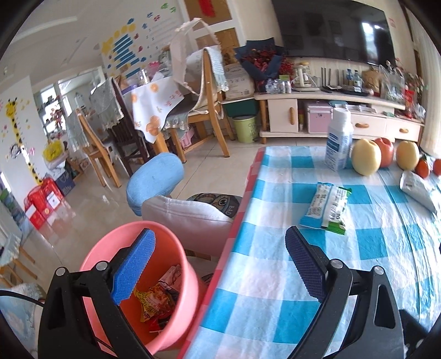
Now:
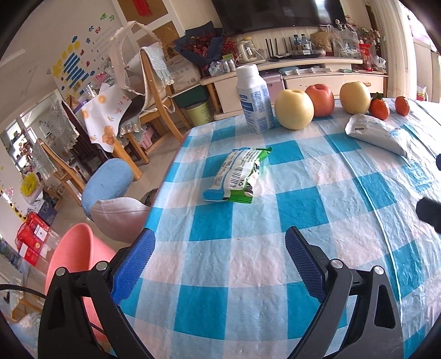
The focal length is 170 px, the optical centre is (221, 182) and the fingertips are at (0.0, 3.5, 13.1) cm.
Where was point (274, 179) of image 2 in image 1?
[353, 216]
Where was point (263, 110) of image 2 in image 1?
[345, 153]
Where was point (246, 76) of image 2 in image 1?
[341, 119]
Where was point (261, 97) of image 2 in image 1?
[347, 141]
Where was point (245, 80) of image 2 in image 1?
[340, 123]
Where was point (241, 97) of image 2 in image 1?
[331, 136]
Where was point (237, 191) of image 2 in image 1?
[334, 223]
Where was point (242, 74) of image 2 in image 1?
[338, 117]
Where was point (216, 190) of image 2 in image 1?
[315, 218]
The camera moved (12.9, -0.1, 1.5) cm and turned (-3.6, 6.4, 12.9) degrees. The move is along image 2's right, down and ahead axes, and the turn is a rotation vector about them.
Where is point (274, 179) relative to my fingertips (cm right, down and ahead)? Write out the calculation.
In image 1: (353, 216)
Lens distortion: too large to triangulate
Depth ≈ 22.9 cm
Right of the camera ≈ 7.4 cm
Down from the camera ≈ -0.5 cm
Offset = (right, down, depth) - fingertips = (7.4, -0.5, 22.9) - (0.0, 3.5, 13.1) = (7.4, -4.0, 9.8) cm
Would the fingertips close on that exact spot? no
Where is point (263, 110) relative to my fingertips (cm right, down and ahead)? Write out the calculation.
In image 1: (345, 153)
Lens distortion: too large to triangulate
Depth ≈ 29.2 cm
Right of the camera ≈ 7.8 cm
Down from the camera ≈ -13.4 cm
Offset = (right, down, depth) - fingertips = (7.8, -13.4, 29.2) - (0.0, 3.5, 13.1) = (7.8, -16.9, 16.1) cm
Would the fingertips close on that exact spot? no
